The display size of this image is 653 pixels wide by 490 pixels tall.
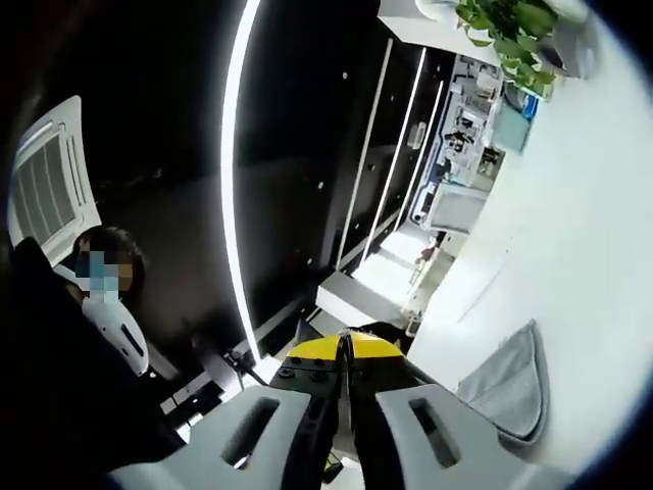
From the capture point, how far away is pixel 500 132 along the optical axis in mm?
477

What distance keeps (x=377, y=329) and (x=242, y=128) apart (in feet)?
8.585

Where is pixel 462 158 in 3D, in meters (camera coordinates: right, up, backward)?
(1.858, 1.178, -2.694)

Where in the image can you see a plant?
(505,31)

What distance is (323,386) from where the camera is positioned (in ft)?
0.199

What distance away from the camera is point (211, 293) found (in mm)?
2367

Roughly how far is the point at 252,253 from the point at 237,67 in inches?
87.38

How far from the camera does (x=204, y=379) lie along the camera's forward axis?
271.4 centimetres

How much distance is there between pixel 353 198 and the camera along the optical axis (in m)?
4.184

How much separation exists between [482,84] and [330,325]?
18.099ft

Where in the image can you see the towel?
(505, 387)

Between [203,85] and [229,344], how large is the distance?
367.7 cm

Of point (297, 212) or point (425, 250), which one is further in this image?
point (425, 250)

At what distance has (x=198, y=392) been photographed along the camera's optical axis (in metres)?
2.654

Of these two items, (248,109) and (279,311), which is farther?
(279,311)

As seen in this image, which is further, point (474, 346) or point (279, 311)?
point (279, 311)

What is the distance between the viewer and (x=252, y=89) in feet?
5.187

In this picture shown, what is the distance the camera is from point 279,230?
2.924 m

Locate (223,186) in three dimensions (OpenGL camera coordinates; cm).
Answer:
(-100.8, 45.1, -167.7)

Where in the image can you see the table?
[581, 236]
